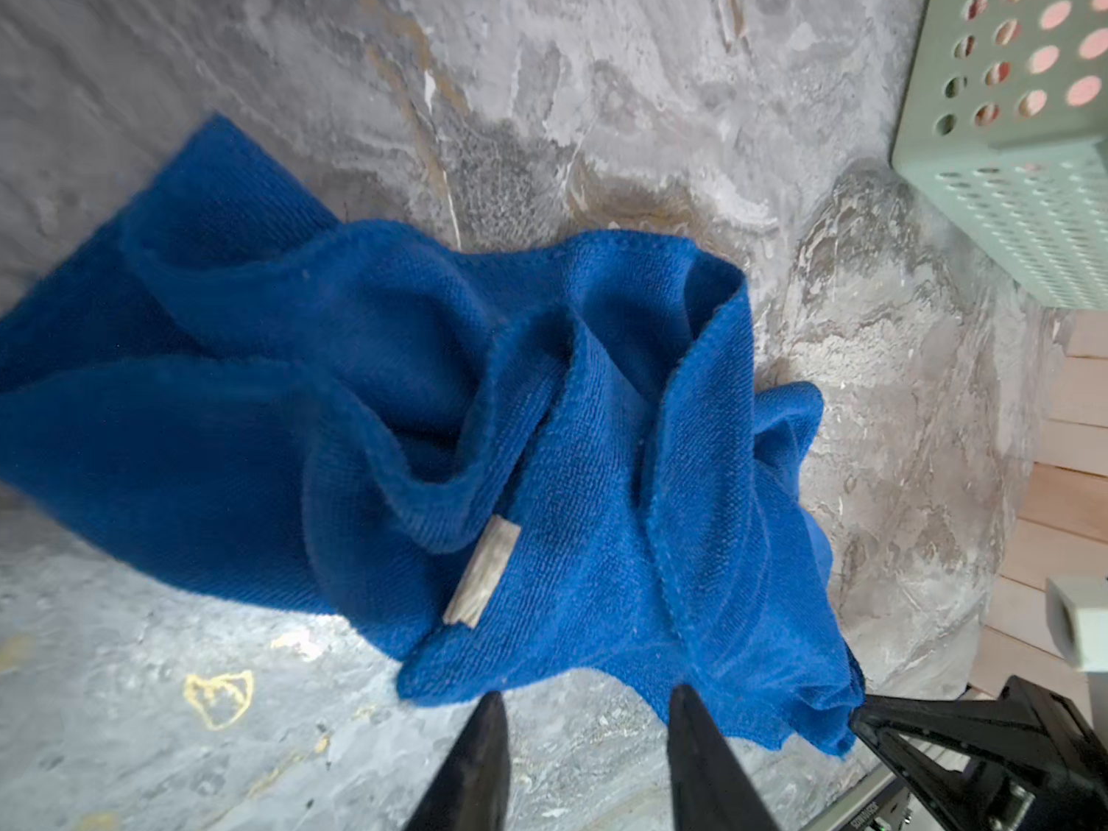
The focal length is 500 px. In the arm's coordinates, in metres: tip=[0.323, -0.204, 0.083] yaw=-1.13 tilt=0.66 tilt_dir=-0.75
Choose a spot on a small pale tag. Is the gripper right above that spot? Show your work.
Small pale tag: pixel (478, 582)
Spot straight below the gripper: (512, 641)
Gap right in the image ≈ -0.007 m
Gap up in the image ≈ 0.015 m
Image right, in the arm's axes = (cos(yaw), sin(yaw)) = (cos(-1.13), sin(-1.13)) = (0.427, -0.904)
Image up, in the arm's axes = (-sin(yaw), cos(yaw)) = (0.904, 0.427)
Move = gap right × image right + gap up × image up = -0.007 × (0.427, -0.904) + 0.015 × (0.904, 0.427) = (0.011, 0.013) m
Target = tip + move = (0.323, -0.204) + (0.011, 0.013) = (0.334, -0.191) m
Length of the move = √(0.011² + 0.013²) = 0.017 m
Lined up (within 0.02 m)? 0.017 < 0.02, so yes
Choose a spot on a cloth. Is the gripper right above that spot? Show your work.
Cloth: pixel (429, 405)
Spot straight below the gripper: (512, 641)
Gap right in the image ≈ -0.008 m
Gap up in the image ≈ 0.050 m
Image right, in the arm's axes = (cos(yaw), sin(yaw)) = (cos(-1.13), sin(-1.13)) = (0.427, -0.904)
Image up, in the arm's axes = (-sin(yaw), cos(yaw)) = (0.904, 0.427)
Move = gap right × image right + gap up × image up = -0.008 × (0.427, -0.904) + 0.050 × (0.904, 0.427) = (0.042, 0.029) m
Target = tip + move = (0.323, -0.204) + (0.042, 0.029) = (0.365, -0.175) m
Length of the move = √(0.042² + 0.029²) = 0.051 m
Lined up (within 0.02 m)? 0.051 ≥ 0.02, so no
